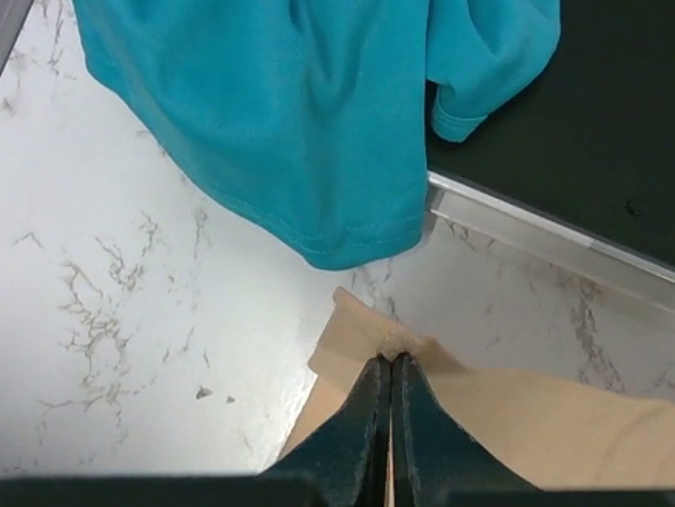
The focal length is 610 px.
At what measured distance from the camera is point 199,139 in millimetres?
241

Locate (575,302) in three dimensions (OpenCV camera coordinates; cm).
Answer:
(11.8, 2.4, 28.8)

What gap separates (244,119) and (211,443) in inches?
6.55

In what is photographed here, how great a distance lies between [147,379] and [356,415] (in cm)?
23.9

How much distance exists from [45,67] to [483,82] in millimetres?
240

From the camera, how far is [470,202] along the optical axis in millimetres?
276

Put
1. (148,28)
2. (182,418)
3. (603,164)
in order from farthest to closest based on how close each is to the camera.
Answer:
(182,418)
(603,164)
(148,28)

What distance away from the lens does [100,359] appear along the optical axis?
1.060ft

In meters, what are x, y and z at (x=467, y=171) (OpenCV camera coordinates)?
(0.058, -0.036, 0.269)

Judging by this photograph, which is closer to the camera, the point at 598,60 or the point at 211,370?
the point at 598,60

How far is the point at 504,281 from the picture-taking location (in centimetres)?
29.4

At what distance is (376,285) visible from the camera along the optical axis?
0.304m

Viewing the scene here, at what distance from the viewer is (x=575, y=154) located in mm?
266

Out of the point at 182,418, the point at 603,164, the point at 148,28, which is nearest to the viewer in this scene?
the point at 148,28

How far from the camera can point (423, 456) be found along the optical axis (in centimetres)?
8.5

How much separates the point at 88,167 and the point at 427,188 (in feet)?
0.606

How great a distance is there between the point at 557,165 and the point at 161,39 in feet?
0.556

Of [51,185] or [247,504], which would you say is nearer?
[247,504]

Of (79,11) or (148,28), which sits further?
(79,11)

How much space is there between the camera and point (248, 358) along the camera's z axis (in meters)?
0.310

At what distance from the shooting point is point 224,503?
3.3cm

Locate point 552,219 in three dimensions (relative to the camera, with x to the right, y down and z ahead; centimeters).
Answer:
(9.5, -1.5, 26.0)

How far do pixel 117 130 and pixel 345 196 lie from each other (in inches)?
5.71
